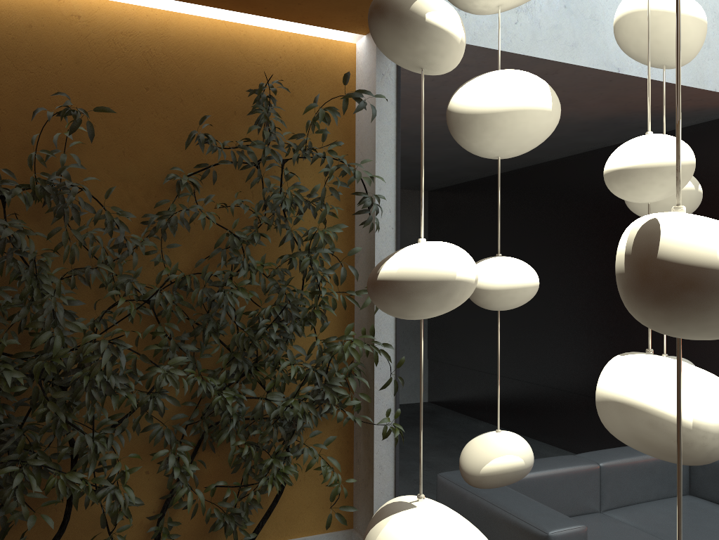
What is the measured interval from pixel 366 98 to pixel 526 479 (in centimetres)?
223

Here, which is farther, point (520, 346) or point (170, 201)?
point (520, 346)

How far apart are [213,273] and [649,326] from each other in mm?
2627

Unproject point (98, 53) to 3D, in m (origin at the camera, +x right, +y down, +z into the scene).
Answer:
(-1.19, -0.99, 2.84)

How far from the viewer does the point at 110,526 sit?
2832mm

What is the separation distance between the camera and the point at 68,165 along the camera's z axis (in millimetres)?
2556

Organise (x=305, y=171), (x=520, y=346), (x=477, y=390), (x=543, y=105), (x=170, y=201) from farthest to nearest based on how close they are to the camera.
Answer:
1. (x=477, y=390)
2. (x=520, y=346)
3. (x=305, y=171)
4. (x=170, y=201)
5. (x=543, y=105)

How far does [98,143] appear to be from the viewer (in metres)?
2.83

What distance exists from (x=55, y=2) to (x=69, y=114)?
682 millimetres

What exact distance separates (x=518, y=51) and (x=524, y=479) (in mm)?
2378

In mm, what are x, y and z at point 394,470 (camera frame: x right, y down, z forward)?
(176, 1010, 3148)

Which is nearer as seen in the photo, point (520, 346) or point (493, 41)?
point (493, 41)

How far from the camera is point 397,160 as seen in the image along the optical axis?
3.17 m

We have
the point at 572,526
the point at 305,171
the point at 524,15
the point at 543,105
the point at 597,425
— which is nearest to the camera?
the point at 543,105

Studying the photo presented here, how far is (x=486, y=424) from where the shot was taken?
750 centimetres

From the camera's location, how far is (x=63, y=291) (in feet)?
8.58

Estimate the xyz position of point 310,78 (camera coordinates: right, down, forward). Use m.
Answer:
(-0.26, -1.00, 3.26)

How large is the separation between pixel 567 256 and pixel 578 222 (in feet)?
1.20

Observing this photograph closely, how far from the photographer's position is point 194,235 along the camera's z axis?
300 centimetres

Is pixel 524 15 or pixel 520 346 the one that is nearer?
pixel 524 15

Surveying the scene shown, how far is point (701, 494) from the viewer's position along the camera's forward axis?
3.88 m

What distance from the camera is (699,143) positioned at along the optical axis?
197 inches

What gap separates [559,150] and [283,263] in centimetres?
404
